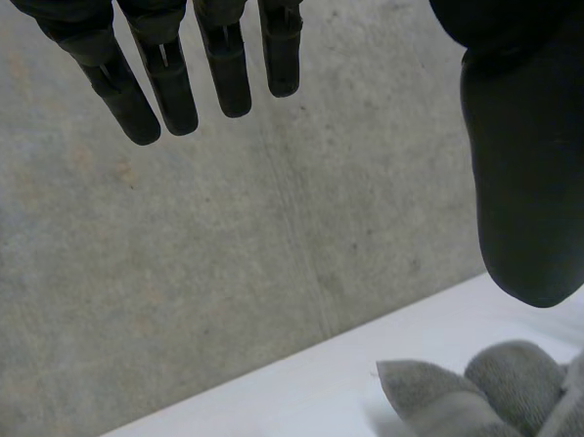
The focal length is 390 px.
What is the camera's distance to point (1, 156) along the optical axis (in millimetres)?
572

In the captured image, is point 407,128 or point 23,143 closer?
point 23,143

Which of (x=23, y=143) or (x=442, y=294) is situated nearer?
(x=23, y=143)

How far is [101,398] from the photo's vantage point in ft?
2.044

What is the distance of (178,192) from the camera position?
641 mm

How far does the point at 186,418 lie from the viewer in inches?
23.34

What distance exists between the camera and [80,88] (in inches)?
23.48

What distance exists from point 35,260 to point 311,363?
0.473 metres

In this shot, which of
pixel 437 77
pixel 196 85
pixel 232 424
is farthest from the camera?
pixel 437 77

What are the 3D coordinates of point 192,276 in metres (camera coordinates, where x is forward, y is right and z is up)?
(0.653, -0.170, -0.099)

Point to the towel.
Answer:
[493, 406]

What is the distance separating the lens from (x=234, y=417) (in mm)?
556

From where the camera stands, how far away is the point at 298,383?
0.597 m

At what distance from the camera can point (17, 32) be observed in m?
0.571

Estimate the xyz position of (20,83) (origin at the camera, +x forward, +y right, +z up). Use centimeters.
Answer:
(57.5, -41.2, 20.5)

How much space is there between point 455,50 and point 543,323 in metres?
0.535

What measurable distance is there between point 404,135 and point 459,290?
0.325 meters

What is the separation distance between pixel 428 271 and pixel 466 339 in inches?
8.20
